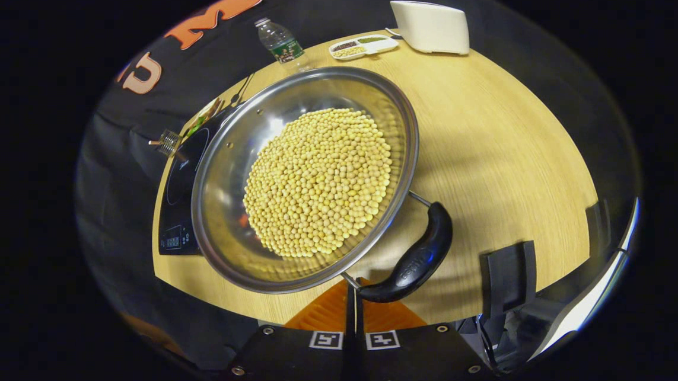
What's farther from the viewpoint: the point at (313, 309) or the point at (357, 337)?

the point at (313, 309)

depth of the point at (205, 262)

9.5 in

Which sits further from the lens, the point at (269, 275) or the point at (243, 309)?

the point at (243, 309)

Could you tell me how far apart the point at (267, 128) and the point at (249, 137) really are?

1.1 in

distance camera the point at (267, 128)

9.2 in

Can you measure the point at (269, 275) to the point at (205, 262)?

8.1 in

